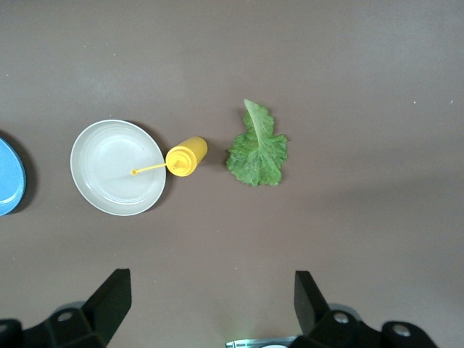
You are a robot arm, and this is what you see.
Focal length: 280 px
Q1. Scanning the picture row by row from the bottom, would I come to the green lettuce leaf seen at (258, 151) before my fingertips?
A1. no

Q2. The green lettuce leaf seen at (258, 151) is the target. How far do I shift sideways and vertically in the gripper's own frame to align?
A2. 61mm right, 60mm up

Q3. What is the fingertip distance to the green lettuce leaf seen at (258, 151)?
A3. 391mm

